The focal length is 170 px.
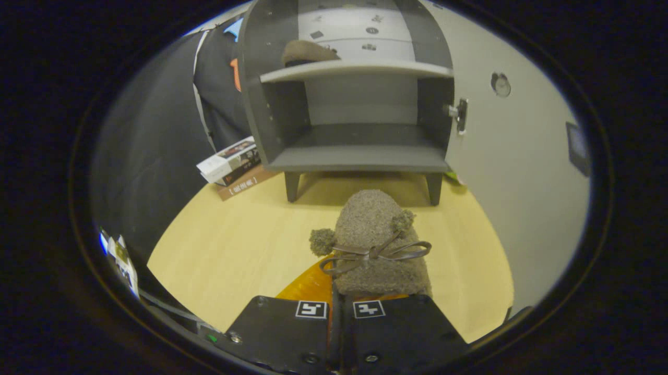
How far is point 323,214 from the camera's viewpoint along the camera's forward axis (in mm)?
368

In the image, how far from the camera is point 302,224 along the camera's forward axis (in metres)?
0.345

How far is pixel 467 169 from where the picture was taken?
0.674 ft

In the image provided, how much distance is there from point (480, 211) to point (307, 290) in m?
0.445

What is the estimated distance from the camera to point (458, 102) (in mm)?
178

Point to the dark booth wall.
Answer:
[151, 151]

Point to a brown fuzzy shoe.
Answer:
(373, 245)

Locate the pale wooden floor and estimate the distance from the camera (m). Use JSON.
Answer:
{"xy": [224, 250], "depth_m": 0.274}

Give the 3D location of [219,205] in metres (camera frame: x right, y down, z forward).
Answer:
(-0.357, 0.055, 0.410)

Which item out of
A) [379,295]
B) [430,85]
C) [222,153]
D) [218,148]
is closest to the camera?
[379,295]

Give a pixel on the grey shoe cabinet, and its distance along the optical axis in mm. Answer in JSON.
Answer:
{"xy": [360, 156], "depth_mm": 323}

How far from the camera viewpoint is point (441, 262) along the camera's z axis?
0.755 ft

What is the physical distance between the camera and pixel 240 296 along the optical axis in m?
0.188

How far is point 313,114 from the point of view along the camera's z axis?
1.629ft

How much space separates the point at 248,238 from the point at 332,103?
1.615 ft

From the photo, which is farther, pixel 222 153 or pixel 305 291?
pixel 222 153

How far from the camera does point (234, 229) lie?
332 millimetres

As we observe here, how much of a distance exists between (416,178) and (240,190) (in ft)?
1.767

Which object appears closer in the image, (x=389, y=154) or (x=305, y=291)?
(x=305, y=291)

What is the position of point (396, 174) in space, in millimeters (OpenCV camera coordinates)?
(173, -53, 480)

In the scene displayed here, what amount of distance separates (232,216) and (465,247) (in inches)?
21.46
